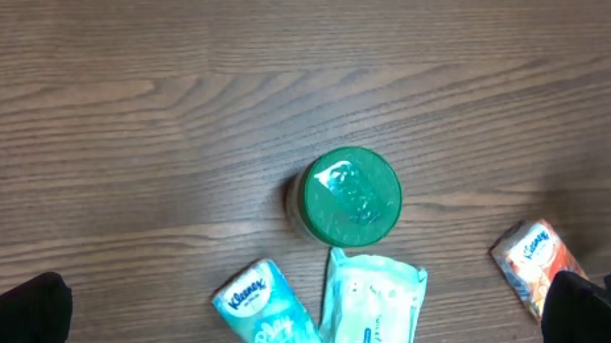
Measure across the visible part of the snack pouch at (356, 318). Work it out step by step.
Actual size ≈ 6.8 cm
Edge pixels: (323, 314), (415, 326)
Apparent size = √((415 - 323)² + (326 - 314)²) = 93 px
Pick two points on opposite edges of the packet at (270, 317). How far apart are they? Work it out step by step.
Actual size ≈ 4.6 cm
Edge pixels: (242, 338), (297, 300)
Apparent size = √((297 - 242)² + (338 - 300)²) = 67 px
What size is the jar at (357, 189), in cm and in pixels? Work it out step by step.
Actual size ≈ 6.8 cm
Edge pixels: (311, 235), (386, 161)
Apparent size = √((386 - 311)² + (235 - 161)²) = 105 px
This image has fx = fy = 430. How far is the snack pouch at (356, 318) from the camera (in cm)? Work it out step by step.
Depth = focal length × actual size / apparent size = 430 × 6.8 / 93 = 31.4 cm
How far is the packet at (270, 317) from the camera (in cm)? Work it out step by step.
Depth = focal length × actual size / apparent size = 430 × 4.6 / 67 = 29.5 cm
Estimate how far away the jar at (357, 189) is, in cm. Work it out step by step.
Depth = focal length × actual size / apparent size = 430 × 6.8 / 105 = 27.8 cm
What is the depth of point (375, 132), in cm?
37.5
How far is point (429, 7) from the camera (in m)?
0.408
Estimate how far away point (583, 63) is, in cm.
42.1
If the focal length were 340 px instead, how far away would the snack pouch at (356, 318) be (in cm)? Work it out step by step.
Depth = focal length × actual size / apparent size = 340 × 6.8 / 93 = 24.9 cm
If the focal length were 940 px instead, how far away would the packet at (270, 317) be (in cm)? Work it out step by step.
Depth = focal length × actual size / apparent size = 940 × 4.6 / 67 = 64.5 cm
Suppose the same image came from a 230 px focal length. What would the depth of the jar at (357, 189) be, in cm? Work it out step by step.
Depth = focal length × actual size / apparent size = 230 × 6.8 / 105 = 14.9 cm
